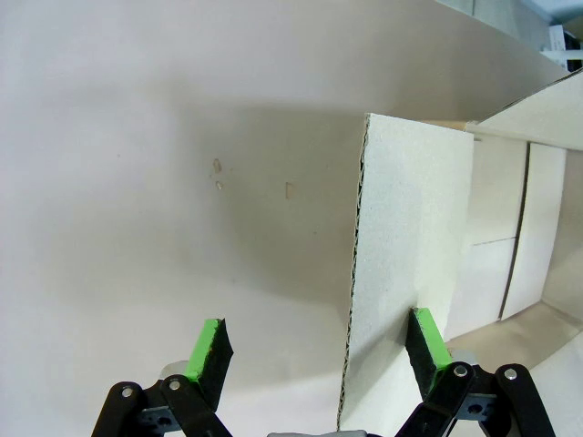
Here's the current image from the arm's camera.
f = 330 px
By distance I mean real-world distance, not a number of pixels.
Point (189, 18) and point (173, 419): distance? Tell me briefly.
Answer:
Straight-line distance, point (189, 18) to point (173, 419): 9.5 in.
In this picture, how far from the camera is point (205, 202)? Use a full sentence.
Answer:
Seen from the camera, point (205, 202) lies at a depth of 9.4 in.
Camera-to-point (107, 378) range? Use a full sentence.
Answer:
The estimated depth of point (107, 378) from the camera is 9.8 in.
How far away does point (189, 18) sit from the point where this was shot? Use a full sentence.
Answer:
The distance from the camera to point (189, 18) comes out to 7.9 in.
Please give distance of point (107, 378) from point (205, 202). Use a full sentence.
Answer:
The Euclidean distance from point (107, 378) to point (205, 202) measures 7.5 in.
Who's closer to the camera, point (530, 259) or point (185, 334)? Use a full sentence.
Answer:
Looking at point (530, 259) and point (185, 334), the camera sits closer to point (185, 334).
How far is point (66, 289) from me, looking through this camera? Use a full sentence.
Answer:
In camera coordinates, point (66, 289) has a depth of 8.7 in.
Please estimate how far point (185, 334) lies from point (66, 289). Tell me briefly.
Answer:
Straight-line distance, point (185, 334) to point (66, 289): 4.3 in.
